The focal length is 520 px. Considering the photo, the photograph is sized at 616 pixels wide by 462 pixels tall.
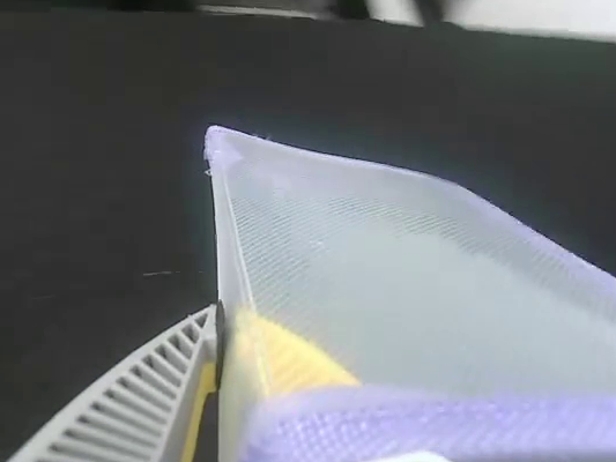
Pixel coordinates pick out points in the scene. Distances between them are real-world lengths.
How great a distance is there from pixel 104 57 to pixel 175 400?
0.32 m

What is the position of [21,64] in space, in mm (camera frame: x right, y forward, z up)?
(-190, 339, 111)

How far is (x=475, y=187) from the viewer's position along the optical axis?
1.193ft

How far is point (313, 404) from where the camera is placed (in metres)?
0.09

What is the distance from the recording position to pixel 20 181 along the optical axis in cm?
30.8

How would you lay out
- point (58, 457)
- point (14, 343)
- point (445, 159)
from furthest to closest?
1. point (445, 159)
2. point (14, 343)
3. point (58, 457)

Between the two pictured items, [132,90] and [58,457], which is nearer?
[58,457]

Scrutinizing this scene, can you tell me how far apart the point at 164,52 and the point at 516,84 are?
26.1 cm

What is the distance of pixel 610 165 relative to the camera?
0.39 m

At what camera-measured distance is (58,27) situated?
355 millimetres

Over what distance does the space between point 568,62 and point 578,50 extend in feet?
0.06

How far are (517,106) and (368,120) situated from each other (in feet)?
0.38

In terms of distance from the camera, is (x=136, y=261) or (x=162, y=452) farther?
(x=136, y=261)

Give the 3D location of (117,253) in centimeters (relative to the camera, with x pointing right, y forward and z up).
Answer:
(-11.1, 30.2, -1.3)

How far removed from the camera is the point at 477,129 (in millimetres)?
384

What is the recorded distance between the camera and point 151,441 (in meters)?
0.09

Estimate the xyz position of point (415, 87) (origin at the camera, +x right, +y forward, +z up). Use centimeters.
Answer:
(7.9, 39.0, 10.5)

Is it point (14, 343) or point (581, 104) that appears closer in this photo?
point (14, 343)

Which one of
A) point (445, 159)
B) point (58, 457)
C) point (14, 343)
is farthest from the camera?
point (445, 159)

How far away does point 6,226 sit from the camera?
0.30 m

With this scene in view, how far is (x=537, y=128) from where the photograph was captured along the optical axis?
0.39 m

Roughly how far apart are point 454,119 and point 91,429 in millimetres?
350
